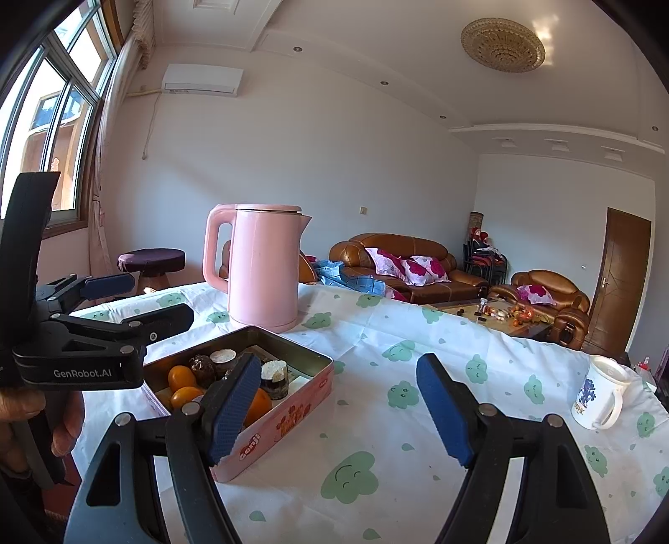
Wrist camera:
What's the distance to pixel (278,103) from the camera position (feet)? Roughly is fine.

7

What's the distance to pixel (513,111) from the camera position (feet)? Roughly is fine.

7

What's the distance to pixel (392,144) from the camera position (feet)? Roughly is fine.

10

What's the distance to pixel (504,224) from the camera position (feet)? Roughly is fine.

12

I'm checking: the tin at (267,422) further than 1.3 feet from the camera?

No.

What's the distance between pixel (405,374) and the oranges at (180,376) (feet)? Roughly is fine.

1

